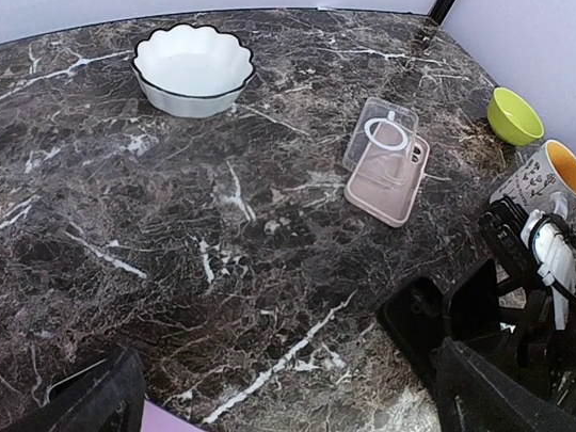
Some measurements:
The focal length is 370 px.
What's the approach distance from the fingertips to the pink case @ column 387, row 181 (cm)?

29.6 cm

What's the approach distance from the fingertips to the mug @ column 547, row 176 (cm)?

24.5 cm

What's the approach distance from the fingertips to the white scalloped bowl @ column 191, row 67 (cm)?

38.4 cm

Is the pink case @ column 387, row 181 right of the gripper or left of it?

Right

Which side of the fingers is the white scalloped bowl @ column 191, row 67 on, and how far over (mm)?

117 mm left

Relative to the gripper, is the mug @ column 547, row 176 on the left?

No

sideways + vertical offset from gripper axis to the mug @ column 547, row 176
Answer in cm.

29.1 cm right, 4.7 cm down

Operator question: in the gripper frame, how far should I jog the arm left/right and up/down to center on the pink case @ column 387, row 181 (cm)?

11.2 cm right, 7.7 cm down

